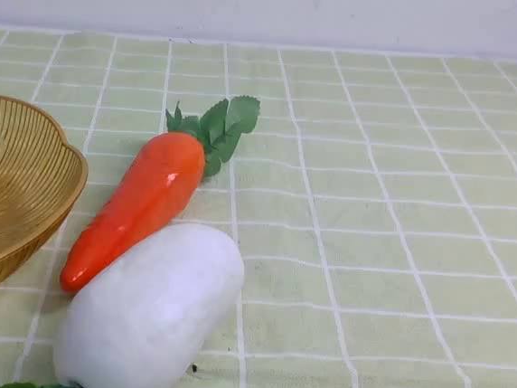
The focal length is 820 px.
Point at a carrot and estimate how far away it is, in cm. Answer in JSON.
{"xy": [182, 156], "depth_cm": 45.5}
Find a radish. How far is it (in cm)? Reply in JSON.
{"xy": [145, 312], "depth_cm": 31.4}
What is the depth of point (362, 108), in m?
0.615
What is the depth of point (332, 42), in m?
0.732
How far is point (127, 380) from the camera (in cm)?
30.5
